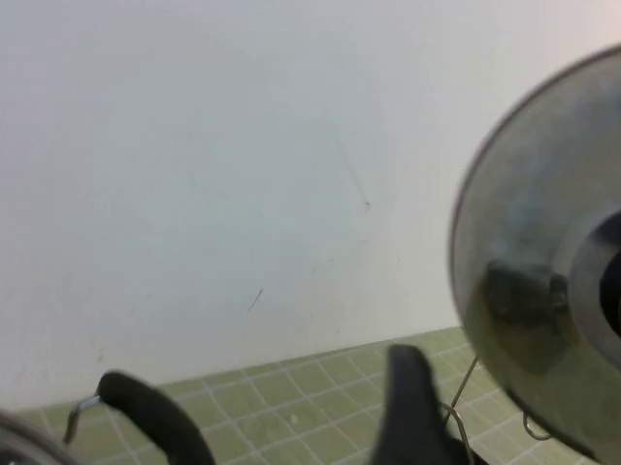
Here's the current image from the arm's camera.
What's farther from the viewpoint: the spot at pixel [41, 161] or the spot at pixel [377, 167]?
spot at pixel [377, 167]
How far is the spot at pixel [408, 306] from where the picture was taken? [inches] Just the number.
32
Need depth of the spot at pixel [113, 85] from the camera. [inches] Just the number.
16
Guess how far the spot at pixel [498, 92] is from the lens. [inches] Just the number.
28
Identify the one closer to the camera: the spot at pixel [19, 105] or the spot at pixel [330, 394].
spot at pixel [19, 105]
